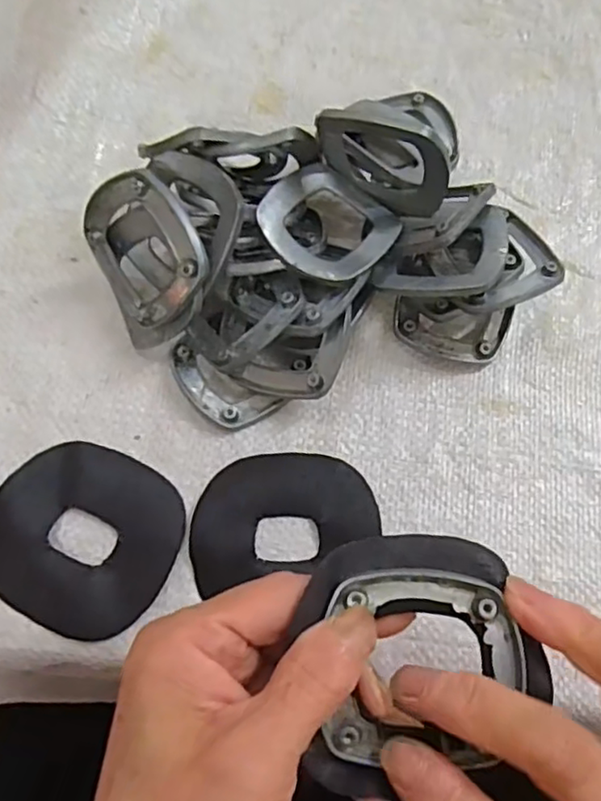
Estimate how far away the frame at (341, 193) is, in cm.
29.0
